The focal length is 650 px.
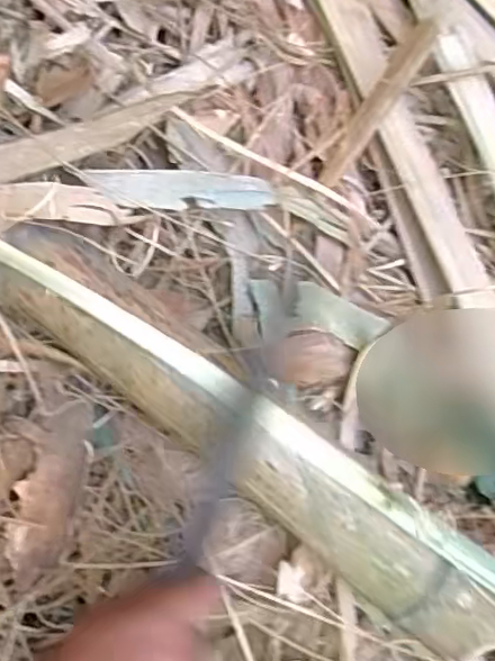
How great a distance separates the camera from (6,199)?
39.6 centimetres

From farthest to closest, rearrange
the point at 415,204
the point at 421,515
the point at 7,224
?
the point at 415,204 > the point at 421,515 > the point at 7,224

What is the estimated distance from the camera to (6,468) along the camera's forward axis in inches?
17.55

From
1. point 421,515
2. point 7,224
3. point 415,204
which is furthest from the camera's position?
point 415,204

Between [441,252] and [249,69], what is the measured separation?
0.199 meters

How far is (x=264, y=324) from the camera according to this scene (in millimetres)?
472

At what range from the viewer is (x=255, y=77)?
0.478 metres

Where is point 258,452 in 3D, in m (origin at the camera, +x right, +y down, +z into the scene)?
(0.005, 0.075, 0.421)

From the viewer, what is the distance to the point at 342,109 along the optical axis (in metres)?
0.480

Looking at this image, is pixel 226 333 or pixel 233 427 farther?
pixel 226 333

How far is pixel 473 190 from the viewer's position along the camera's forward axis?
528 mm

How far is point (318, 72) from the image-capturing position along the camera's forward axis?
1.595 ft

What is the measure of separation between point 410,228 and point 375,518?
207 millimetres

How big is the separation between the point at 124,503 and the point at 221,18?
1.175ft

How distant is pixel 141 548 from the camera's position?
43.2 centimetres

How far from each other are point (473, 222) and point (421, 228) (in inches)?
2.38

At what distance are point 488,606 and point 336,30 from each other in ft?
1.306

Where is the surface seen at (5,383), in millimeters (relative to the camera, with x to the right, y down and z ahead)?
(-184, 40, 484)

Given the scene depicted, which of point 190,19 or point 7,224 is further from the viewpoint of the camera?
point 190,19

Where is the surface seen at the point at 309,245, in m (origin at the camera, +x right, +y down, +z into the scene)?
(0.045, -0.065, 0.489)

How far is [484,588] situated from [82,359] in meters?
0.287

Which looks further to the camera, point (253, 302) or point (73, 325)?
point (253, 302)

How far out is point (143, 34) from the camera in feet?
1.541
